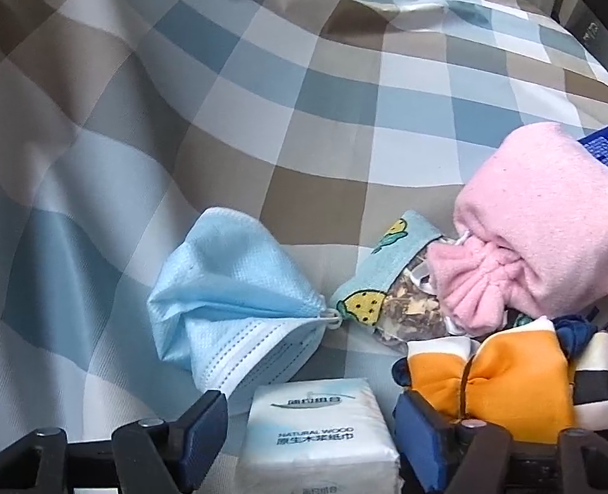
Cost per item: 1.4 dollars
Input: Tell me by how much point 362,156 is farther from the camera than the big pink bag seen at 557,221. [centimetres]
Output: 15.5 centimeters
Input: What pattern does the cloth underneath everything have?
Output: It has a checked pattern in blue, brown and white.
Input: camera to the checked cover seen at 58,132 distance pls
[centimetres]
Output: 22.4 centimeters
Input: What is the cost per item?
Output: The cost per item is 1.4 dollars.
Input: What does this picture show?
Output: A gripper is over a checked cloth with a packet of tissues, a light blue face mask, a pink fabric pouch, a small printed pouch and an orange fabric item on it.
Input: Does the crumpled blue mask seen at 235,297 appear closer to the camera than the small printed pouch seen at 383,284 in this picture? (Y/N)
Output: Y
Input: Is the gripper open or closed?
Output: It is open.
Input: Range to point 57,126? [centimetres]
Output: 22.4 centimeters
